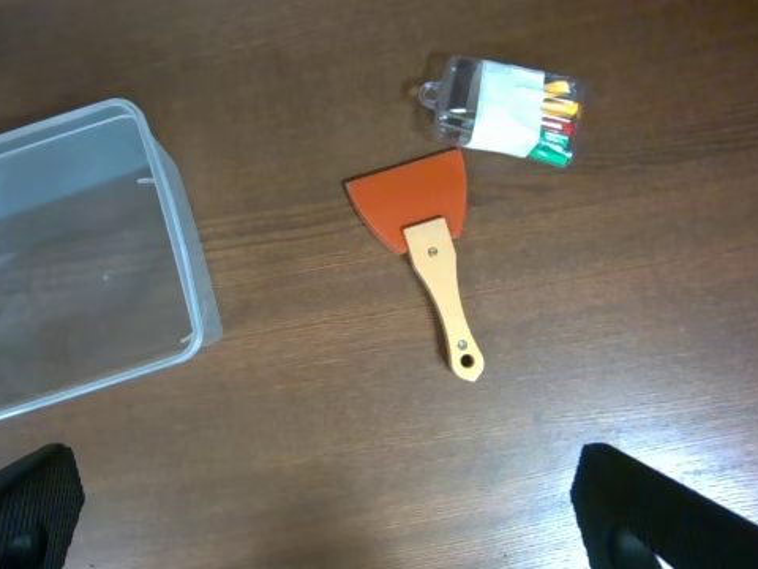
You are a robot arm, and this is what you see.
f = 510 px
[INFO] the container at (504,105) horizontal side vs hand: right
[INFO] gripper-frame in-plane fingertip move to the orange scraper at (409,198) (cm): right 7.2, down 4.0
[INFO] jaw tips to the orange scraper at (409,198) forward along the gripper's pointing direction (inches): 13.3
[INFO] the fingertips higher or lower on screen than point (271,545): higher
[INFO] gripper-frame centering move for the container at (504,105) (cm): right 14.1, up 3.2
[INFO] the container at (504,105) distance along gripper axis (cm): 34.6
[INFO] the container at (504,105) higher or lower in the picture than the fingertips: higher
